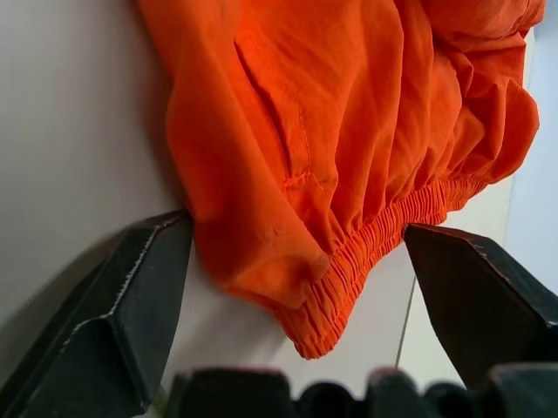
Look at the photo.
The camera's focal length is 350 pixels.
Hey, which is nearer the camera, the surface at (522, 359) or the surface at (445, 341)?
Pretty sure it's the surface at (522, 359).

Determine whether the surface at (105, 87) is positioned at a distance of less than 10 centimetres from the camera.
Yep

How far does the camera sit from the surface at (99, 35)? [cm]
Roughly 7.6 centimetres.

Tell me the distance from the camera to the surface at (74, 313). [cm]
It's about 5.6 centimetres away.

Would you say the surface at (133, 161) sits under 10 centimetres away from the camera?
Yep

